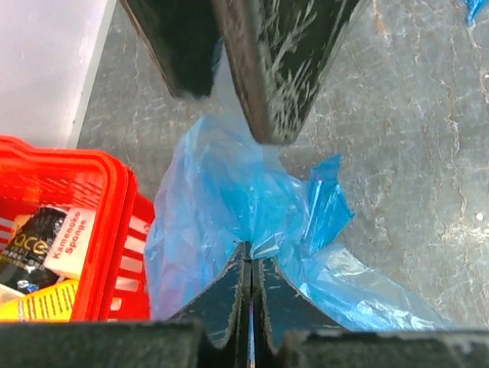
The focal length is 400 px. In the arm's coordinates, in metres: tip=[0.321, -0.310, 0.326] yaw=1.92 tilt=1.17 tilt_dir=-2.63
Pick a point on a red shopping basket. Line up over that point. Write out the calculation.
Red shopping basket: at (28, 176)
Spot straight below the gripper: (361, 292)
Offset right in the image: about -0.246 m
Offset up in the image: about 0.092 m
Image right, in the arm's axes = (cos(yaw), sin(yaw)) = (cos(1.92), sin(1.92)) = (-0.342, 0.940)
Image up, in the arm's axes = (-sin(yaw), cos(yaw)) = (-0.940, -0.342)
Move = offset right * image right + offset up * image up = -0.246 * (-0.342, 0.940) + 0.092 * (-0.940, -0.342) = (-0.002, -0.263) m
Target = tip + move = (0.321, -0.310) + (-0.002, -0.263) = (0.319, -0.573) m
Length of the move = sqrt((-0.002)^2 + (-0.263)^2) = 0.263 m
Lined up to begin with (within 0.02 m)? 0.263 >= 0.02, so no
